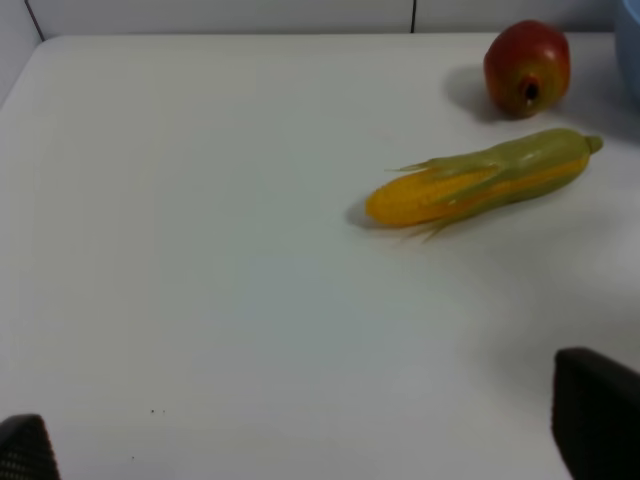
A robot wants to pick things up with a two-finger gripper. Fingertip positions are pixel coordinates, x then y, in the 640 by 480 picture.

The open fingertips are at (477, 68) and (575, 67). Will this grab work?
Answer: Yes

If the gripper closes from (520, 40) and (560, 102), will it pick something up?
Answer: Yes

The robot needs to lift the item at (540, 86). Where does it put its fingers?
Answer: [[473, 74], [581, 65]]

